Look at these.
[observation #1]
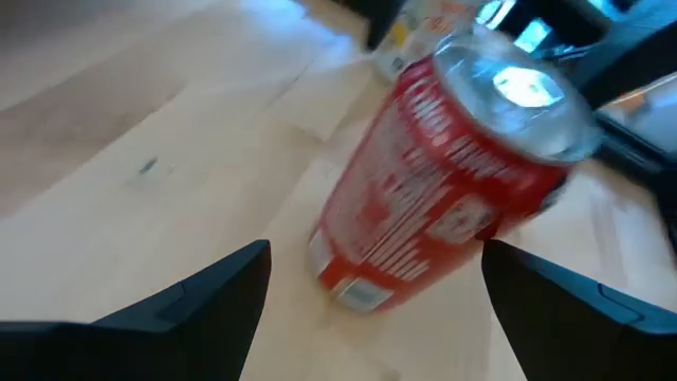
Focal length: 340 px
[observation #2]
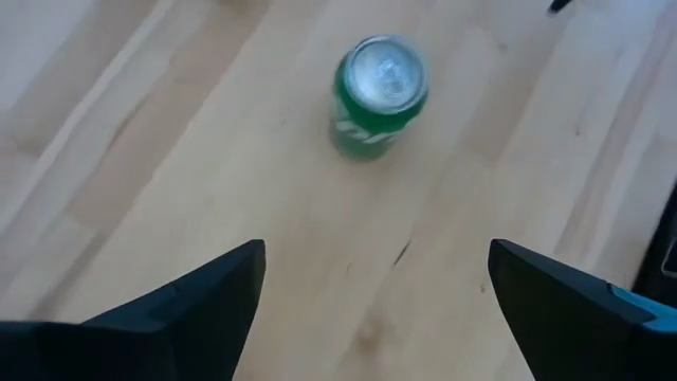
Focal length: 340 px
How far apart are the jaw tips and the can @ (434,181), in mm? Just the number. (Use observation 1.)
30
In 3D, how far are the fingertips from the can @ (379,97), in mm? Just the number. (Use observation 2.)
138
